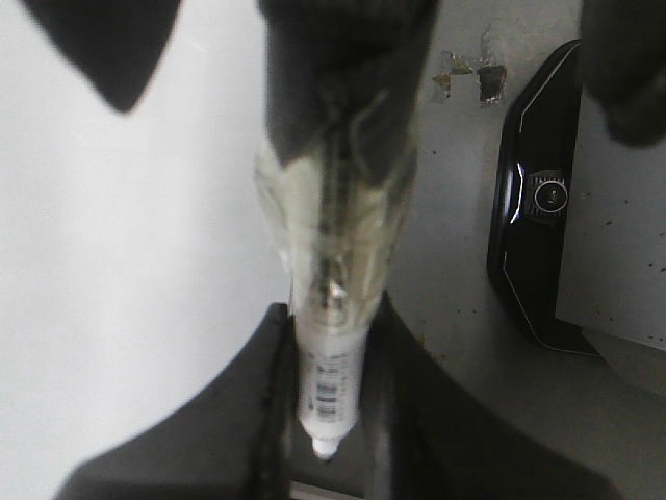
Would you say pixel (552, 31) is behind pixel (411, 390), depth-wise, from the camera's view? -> yes
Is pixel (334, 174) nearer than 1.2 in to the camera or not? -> no
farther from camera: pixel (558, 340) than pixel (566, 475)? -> yes
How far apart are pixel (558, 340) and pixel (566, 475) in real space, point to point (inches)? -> 34.9 in
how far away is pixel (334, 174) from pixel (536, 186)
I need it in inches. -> 32.9 in
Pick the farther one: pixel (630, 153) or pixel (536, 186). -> pixel (536, 186)
